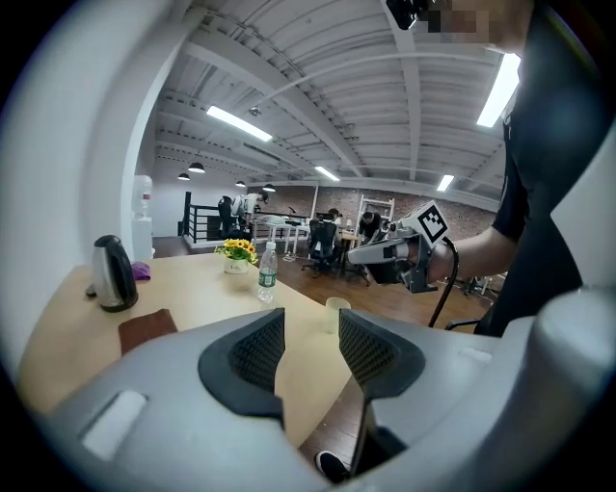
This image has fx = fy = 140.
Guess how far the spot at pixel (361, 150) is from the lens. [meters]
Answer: 3.21 m
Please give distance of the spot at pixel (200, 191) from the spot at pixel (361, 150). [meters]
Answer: 5.60 m
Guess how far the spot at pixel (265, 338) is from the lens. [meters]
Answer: 0.08 m
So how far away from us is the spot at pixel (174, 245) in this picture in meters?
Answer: 2.98 m
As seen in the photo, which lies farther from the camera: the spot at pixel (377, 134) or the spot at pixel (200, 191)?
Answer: the spot at pixel (200, 191)
